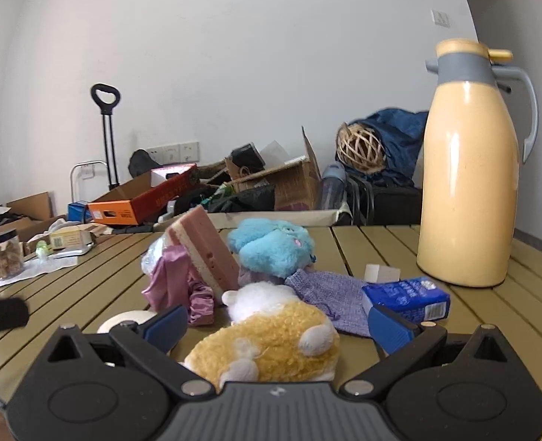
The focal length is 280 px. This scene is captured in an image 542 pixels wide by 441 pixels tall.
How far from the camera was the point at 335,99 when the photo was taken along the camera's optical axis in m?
1.046

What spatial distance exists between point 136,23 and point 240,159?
38.52 inches

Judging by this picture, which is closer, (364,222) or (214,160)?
(364,222)

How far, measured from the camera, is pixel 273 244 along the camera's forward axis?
0.260 m

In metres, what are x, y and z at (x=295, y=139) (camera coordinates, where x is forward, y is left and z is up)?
(1.098, -0.098, 0.330)

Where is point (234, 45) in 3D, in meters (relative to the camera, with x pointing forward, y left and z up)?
(1.030, 0.161, 0.764)

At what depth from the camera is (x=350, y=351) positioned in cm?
19.8

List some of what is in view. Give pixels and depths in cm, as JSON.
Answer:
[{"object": "pink sponge", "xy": [204, 252], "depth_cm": 26.7}, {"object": "yellow-and-white plush toy", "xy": [275, 341], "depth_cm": 14.6}, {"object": "blue tissue pack", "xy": [407, 298], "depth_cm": 21.2}, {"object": "blue plush", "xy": [273, 250], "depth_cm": 25.6}, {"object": "lilac knitted pouch", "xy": [329, 294], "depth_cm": 26.2}, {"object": "tall yellow thermos", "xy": [468, 196], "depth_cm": 25.4}]

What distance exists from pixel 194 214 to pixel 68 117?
1458mm

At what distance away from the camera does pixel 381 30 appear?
95.8cm

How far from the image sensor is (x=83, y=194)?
1.223m

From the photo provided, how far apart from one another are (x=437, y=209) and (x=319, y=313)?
22.8 centimetres

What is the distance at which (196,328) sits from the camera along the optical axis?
0.244 meters

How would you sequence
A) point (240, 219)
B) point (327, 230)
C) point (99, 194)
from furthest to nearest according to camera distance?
point (99, 194) > point (240, 219) > point (327, 230)

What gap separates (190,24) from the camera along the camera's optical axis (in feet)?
3.326

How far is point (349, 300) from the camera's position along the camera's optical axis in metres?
0.267

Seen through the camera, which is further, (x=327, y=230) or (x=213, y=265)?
(x=327, y=230)

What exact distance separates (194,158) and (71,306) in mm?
954
